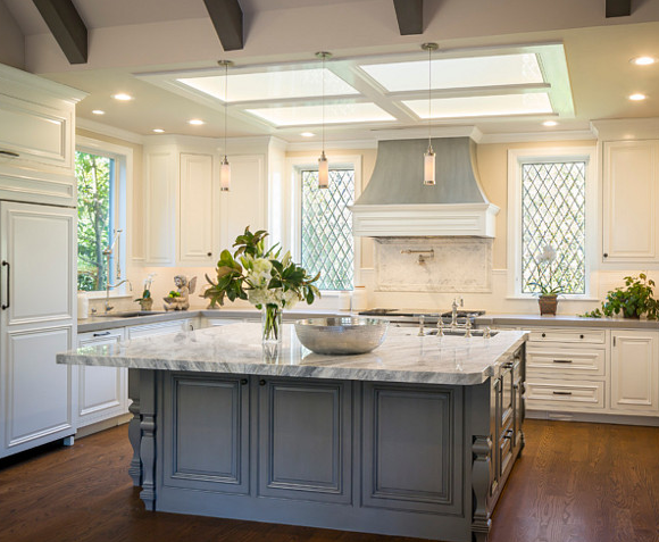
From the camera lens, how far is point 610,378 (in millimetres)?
5831

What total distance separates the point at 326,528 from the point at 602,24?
116 inches

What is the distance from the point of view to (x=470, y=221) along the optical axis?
20.7ft

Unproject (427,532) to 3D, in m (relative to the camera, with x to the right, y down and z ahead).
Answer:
(0.46, 1.22, 3.33)

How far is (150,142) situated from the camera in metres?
6.82

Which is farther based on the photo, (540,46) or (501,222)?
(501,222)

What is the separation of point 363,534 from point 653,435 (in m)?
3.15

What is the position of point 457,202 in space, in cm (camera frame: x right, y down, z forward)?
(113, -60, 633)

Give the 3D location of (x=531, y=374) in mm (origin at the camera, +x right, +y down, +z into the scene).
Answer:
(1702, 873, 6034)

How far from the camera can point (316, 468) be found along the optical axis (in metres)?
3.47

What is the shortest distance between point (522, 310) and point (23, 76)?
457 cm

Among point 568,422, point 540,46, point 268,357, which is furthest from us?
point 568,422

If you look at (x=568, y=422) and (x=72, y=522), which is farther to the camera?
(x=568, y=422)

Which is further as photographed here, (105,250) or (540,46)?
(105,250)

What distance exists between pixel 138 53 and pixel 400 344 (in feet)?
8.31

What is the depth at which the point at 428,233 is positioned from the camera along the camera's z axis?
6416 millimetres

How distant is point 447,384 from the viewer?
3142mm

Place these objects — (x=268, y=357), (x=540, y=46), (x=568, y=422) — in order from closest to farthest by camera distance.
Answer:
(x=268, y=357), (x=540, y=46), (x=568, y=422)

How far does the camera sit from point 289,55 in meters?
4.41

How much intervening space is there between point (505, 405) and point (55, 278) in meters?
3.09

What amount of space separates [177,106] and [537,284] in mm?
3632

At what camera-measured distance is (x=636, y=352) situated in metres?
5.76

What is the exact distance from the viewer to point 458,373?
9.46 feet
